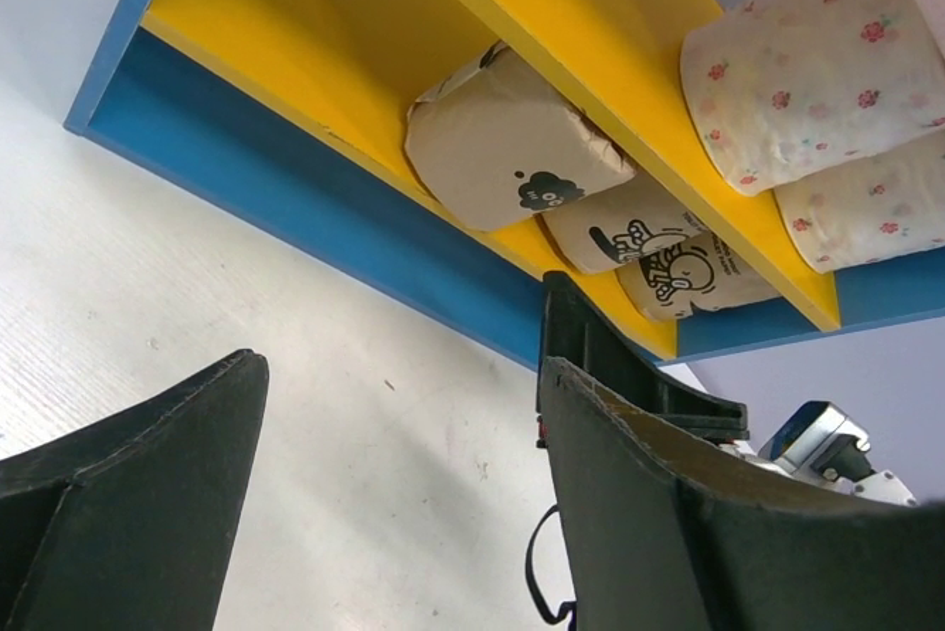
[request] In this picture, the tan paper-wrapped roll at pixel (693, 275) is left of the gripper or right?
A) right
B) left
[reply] A
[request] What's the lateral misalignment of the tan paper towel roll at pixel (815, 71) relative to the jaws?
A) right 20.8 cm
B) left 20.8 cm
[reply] A
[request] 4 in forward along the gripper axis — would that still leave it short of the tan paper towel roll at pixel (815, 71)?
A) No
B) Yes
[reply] B
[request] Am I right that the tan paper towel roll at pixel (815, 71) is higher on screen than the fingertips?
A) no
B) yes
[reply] B
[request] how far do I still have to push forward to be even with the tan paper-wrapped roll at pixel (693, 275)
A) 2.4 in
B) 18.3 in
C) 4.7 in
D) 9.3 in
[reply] D
